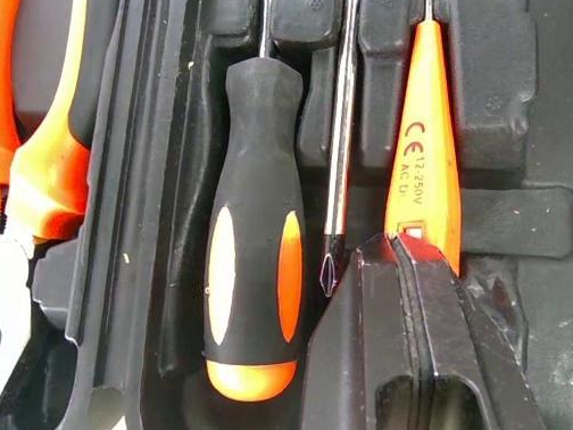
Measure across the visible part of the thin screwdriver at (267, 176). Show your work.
Physical size ≈ 1.9 cm
Edges: (221, 175), (298, 178)
Size in the image = √((298 − 221)² + (178 − 175)²) = 77 px
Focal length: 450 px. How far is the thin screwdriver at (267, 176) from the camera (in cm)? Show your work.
Depth = focal length × physical size / size in the image = 450 × 1.9 / 77 = 11.1 cm
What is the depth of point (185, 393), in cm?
11.1
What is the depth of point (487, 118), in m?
0.103
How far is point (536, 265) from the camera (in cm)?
11.5
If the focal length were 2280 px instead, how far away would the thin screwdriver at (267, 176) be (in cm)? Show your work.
Depth = focal length × physical size / size in the image = 2280 × 1.9 / 77 = 56.3 cm
